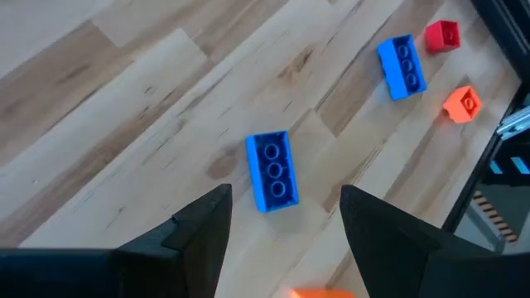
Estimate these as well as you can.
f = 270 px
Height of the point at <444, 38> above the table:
1.9 cm
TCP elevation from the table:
13.3 cm
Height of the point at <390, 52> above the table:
1.7 cm
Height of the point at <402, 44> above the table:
2.0 cm
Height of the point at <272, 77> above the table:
0.0 cm
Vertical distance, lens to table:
23.3 cm
